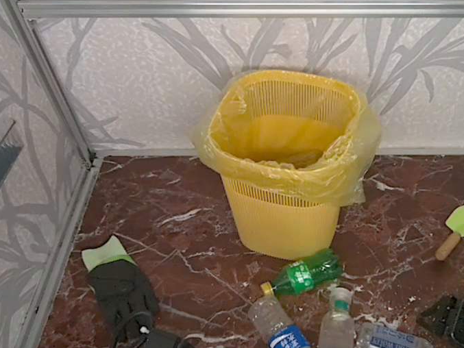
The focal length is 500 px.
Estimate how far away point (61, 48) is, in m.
1.053
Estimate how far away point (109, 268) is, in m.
1.032
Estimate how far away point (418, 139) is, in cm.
126.5
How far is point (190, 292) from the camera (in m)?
1.001
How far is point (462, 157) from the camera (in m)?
1.256
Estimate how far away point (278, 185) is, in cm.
82.1
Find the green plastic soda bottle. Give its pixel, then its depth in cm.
(323, 267), 97.3 cm
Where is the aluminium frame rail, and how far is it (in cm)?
(31, 7), 96.1 cm
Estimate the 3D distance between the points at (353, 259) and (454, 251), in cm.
21.0
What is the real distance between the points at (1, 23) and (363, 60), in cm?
71.3
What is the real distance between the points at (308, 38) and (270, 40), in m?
0.080
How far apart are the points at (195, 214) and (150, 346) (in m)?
0.489
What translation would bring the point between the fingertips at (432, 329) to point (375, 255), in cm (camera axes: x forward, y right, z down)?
19.8, -6.9, -10.3
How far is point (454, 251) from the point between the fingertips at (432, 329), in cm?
24.0
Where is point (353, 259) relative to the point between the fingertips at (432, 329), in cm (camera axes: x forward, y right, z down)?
19.9, -11.7, -9.5
